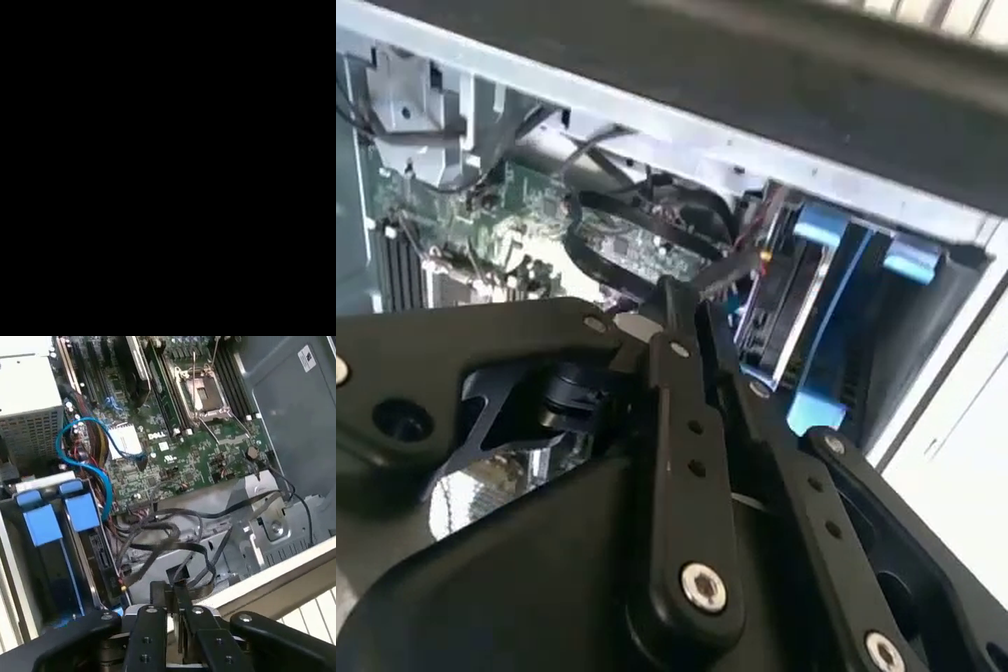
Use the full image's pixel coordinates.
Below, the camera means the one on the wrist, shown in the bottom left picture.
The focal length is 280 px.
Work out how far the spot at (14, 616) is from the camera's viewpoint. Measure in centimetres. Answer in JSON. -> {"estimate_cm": 30.9}
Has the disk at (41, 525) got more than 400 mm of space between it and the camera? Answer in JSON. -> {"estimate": false}
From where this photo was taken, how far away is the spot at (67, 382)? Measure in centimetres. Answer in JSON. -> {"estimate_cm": 35.4}
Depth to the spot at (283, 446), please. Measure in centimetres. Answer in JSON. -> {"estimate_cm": 45.9}
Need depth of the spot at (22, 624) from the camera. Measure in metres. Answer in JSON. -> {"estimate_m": 0.174}
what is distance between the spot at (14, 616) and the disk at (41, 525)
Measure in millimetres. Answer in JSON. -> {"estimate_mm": 183}
